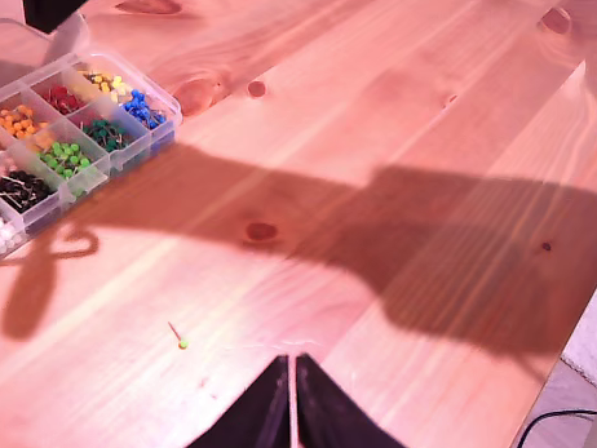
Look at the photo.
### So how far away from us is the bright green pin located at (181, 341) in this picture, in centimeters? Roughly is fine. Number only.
25

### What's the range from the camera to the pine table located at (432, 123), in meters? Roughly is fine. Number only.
0.37

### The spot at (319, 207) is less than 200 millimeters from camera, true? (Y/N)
N

